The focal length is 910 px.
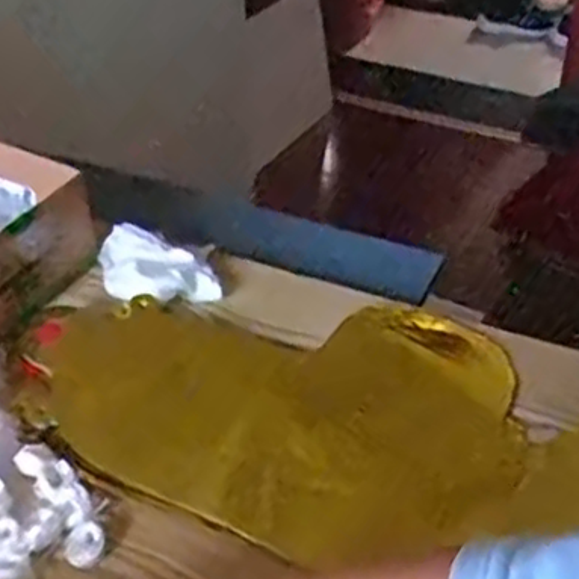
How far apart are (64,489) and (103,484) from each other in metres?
0.02

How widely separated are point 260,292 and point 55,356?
13.8 centimetres

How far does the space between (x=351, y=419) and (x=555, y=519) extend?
124mm

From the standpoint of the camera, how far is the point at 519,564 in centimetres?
26.0

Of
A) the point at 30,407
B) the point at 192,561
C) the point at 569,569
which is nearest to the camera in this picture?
the point at 569,569

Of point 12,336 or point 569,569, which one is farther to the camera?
point 12,336

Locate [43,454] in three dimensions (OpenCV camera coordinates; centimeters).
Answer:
(-12.9, 8.6, 48.5)

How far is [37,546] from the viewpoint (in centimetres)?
44.4

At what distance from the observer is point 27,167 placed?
625 millimetres

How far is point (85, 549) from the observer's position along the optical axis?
17.32 inches

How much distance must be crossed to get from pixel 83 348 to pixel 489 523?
0.820 feet

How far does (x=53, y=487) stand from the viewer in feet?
1.53

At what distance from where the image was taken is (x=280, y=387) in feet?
1.75

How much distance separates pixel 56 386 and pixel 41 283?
0.227 ft

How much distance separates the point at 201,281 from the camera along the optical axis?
592 mm

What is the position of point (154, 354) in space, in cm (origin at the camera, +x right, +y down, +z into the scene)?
(-7.9, 3.8, 53.8)

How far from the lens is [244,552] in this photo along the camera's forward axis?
44.2cm

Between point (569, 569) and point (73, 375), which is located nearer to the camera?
point (569, 569)

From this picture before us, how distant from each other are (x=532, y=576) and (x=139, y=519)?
250 millimetres

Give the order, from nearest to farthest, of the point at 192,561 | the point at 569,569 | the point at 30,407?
the point at 569,569
the point at 192,561
the point at 30,407

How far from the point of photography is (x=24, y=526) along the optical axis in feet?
1.47

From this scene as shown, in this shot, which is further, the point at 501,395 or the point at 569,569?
the point at 501,395

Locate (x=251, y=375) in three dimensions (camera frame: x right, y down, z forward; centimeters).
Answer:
(-2.2, 5.0, 53.5)
